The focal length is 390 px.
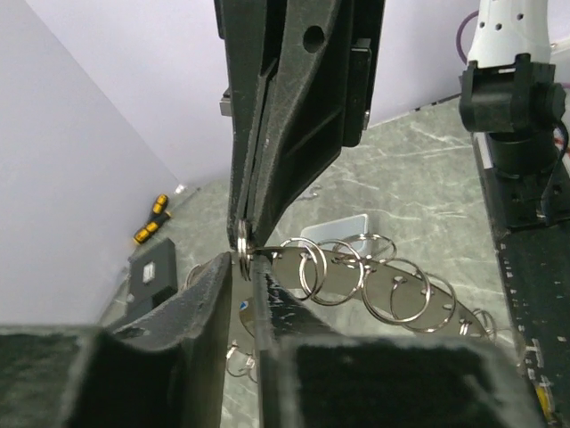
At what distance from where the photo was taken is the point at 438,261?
1.518ft

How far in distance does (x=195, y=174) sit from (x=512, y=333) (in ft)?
2.67

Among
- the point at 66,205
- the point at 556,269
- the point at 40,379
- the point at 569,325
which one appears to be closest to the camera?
the point at 40,379

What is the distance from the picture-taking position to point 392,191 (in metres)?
0.59

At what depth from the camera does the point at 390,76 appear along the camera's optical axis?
73.5 cm

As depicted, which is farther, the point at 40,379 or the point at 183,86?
the point at 183,86

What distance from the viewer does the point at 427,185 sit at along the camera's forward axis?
1.842ft

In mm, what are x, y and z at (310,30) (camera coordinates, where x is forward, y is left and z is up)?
(143, -9, 68)

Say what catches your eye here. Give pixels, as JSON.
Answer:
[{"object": "flat grey metal ring plate", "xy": [382, 289]}]

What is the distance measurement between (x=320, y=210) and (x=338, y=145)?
451mm

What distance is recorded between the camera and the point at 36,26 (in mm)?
771

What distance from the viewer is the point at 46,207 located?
71.4 centimetres

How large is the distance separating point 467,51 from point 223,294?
723mm

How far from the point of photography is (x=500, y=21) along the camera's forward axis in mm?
393

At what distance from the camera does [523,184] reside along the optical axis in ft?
1.53

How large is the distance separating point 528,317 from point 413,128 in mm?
390

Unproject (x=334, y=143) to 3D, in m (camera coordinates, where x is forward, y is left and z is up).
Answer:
(0.191, -0.024, 0.035)

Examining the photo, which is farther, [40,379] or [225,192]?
[225,192]
